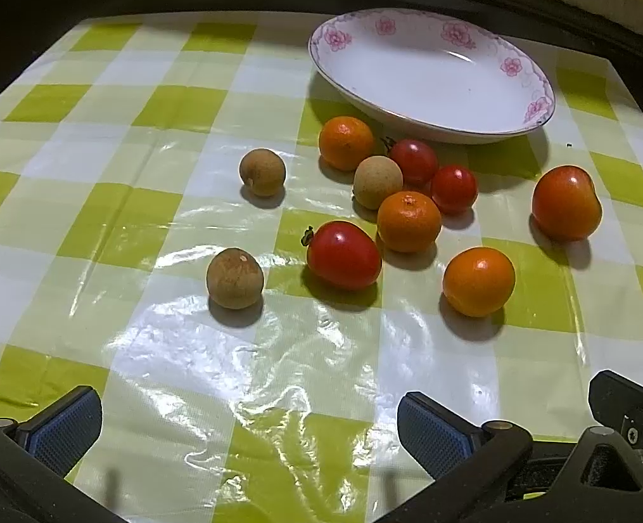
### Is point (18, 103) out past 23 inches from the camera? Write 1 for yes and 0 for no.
0

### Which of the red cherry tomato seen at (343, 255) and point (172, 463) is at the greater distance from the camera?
The red cherry tomato seen at (343, 255)

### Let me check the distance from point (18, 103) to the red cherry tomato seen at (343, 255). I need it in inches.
11.5 inches

